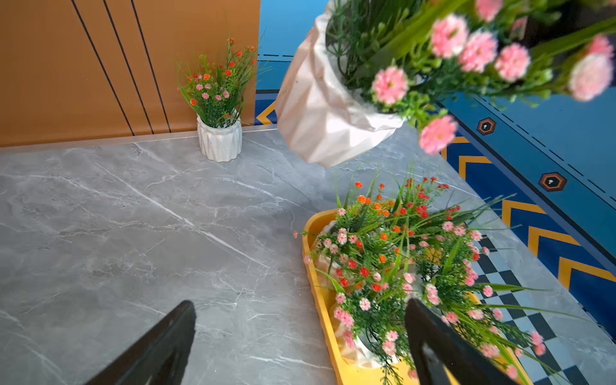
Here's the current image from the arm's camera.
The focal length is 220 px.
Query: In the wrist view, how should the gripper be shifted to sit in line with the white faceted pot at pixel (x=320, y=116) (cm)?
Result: 1.2 cm right; 6.3 cm up
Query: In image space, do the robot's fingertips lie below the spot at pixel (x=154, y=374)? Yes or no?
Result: No
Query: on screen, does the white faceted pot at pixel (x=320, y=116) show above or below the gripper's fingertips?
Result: Above
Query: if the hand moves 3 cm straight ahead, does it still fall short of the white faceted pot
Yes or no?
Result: Yes
